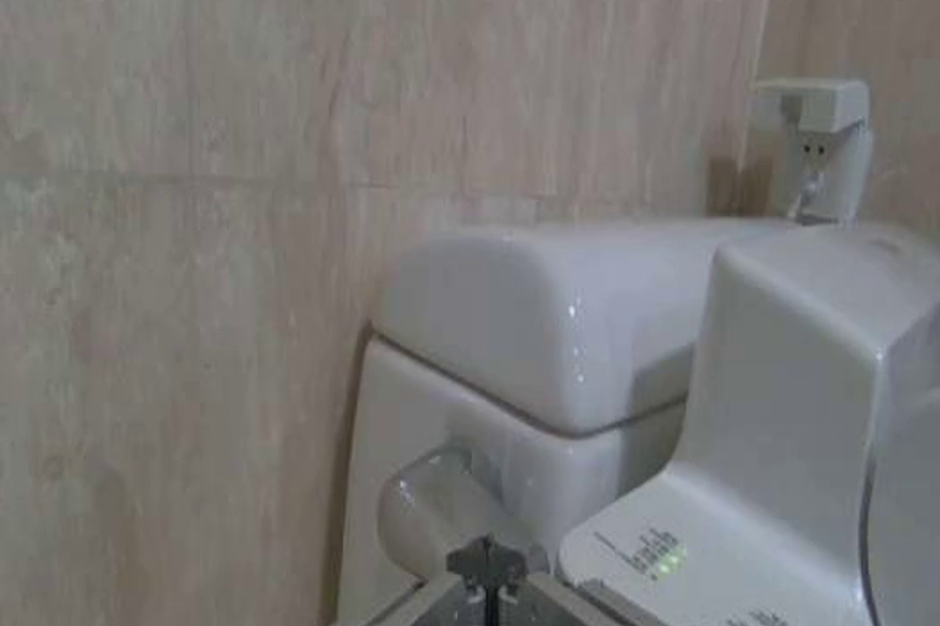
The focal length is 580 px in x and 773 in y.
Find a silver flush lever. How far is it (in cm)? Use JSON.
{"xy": [440, 503], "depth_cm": 25.6}
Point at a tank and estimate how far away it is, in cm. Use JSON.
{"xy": [535, 346], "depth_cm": 27.2}
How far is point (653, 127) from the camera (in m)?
0.628
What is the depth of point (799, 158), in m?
0.743
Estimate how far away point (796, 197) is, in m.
0.750
